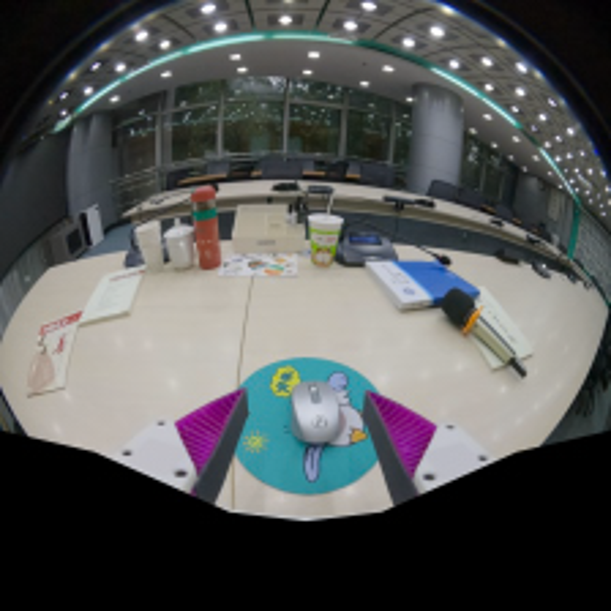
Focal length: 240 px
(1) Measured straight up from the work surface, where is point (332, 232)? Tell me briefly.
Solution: Measured up from the work surface, point (332, 232) is at 11 cm.
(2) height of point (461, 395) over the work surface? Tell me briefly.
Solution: Measured up from the work surface, point (461, 395) is at 0 cm.
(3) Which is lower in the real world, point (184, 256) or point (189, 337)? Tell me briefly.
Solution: The one that's lower is point (189, 337).
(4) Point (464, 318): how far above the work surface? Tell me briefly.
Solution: Relative to the work surface, the height of point (464, 318) is 4 cm.
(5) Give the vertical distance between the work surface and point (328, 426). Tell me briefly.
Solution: Measured up from the work surface, point (328, 426) is at 4 cm.
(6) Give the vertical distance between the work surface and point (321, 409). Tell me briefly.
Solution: Measured up from the work surface, point (321, 409) is at 4 cm.
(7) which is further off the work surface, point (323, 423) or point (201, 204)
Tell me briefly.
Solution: Of point (323, 423) and point (201, 204), point (201, 204) is higher.
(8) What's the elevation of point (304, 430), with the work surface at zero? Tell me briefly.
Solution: Point (304, 430) is 3 cm above the work surface.
